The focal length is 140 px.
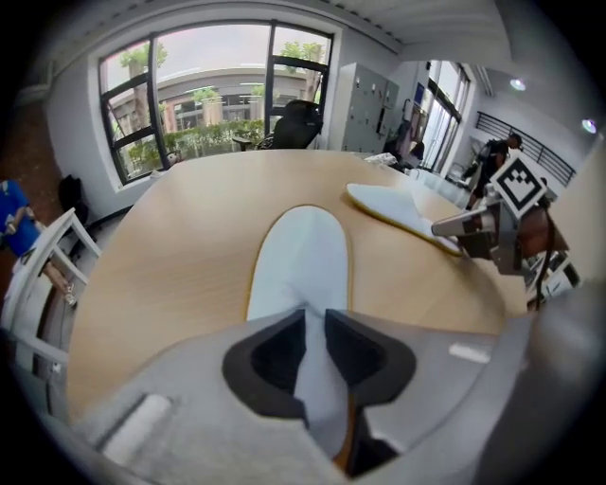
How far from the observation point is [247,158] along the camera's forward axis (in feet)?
1.556

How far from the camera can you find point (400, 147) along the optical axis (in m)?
2.228

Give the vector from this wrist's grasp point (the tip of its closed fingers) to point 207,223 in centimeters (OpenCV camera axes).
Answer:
(-16.2, -7.8, 7.8)

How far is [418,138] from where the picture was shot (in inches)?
81.37

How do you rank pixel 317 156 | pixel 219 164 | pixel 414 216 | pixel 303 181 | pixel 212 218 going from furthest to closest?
pixel 317 156 > pixel 219 164 > pixel 303 181 > pixel 414 216 > pixel 212 218

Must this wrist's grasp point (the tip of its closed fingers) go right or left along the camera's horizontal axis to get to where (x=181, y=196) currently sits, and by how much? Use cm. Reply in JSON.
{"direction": "left", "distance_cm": 29.4}

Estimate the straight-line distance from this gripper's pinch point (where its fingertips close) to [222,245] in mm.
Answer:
132

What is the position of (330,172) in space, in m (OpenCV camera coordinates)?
(0.066, -0.203, 0.406)

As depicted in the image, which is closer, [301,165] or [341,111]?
[301,165]

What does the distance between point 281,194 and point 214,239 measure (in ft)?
0.499

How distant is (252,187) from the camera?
289 millimetres

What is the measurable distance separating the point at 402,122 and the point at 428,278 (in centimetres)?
328.0

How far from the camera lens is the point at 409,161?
8.716 feet

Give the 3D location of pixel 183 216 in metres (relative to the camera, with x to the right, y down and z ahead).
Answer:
(-0.218, -0.040, 0.197)

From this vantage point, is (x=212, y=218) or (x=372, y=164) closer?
(x=212, y=218)

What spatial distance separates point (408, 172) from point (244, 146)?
11.750ft

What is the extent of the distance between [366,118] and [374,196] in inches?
87.63

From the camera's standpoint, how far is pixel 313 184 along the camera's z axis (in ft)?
1.061

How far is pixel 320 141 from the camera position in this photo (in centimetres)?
217.1

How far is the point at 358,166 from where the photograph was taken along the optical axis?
1.685ft

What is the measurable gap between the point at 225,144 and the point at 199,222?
250.7 cm

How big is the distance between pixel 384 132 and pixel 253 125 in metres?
2.095

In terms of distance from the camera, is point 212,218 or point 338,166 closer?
point 212,218

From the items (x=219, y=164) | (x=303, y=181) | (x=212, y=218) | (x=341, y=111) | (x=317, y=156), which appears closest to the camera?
(x=212, y=218)

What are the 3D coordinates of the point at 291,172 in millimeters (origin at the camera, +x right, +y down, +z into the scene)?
(-51, -188, 376)

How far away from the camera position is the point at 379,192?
26.8 centimetres
